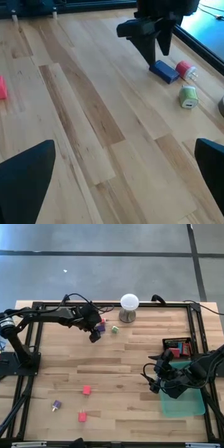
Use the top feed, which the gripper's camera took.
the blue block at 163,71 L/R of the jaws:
Right
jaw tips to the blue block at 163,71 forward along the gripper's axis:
35.2 centimetres
